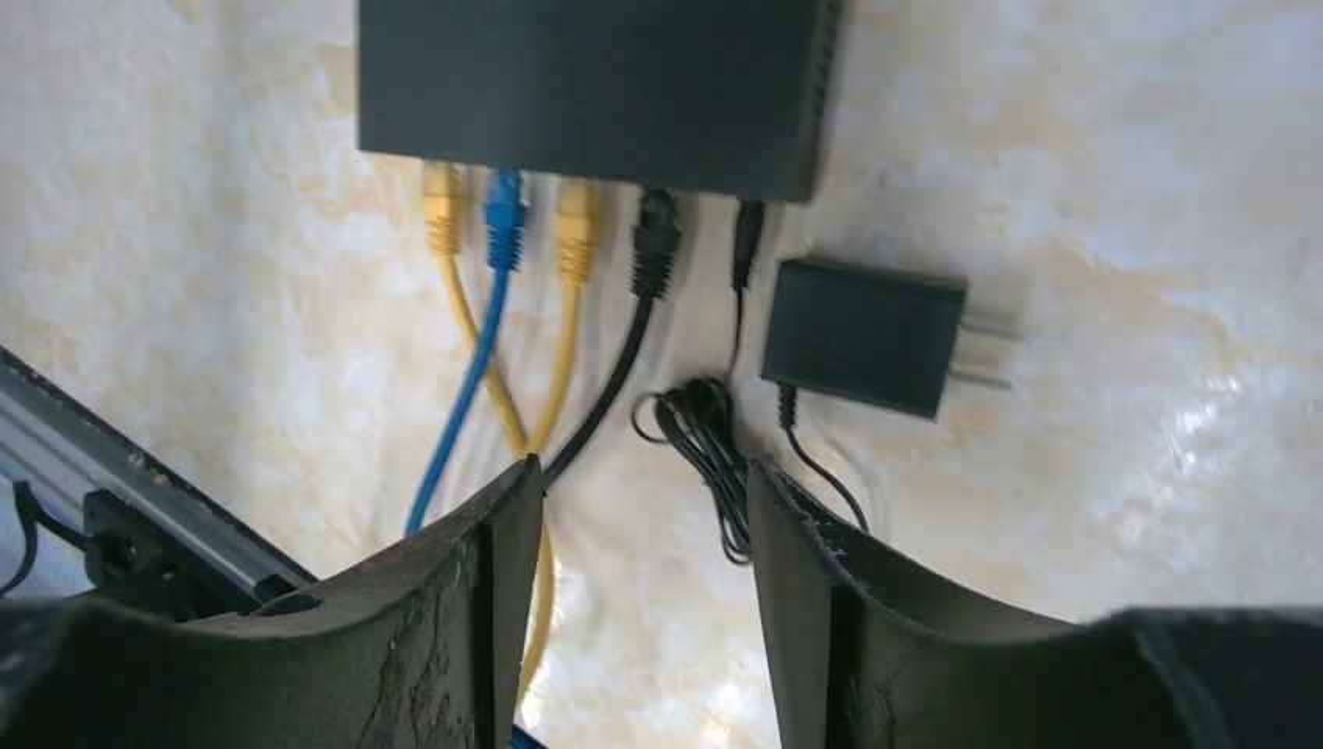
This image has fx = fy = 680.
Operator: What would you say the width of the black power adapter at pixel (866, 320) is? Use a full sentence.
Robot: Measured across, the black power adapter at pixel (866, 320) comes to 47 mm.
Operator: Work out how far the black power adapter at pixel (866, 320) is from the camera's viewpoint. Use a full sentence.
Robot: Along the camera's viewing axis, the black power adapter at pixel (866, 320) is 174 mm out.
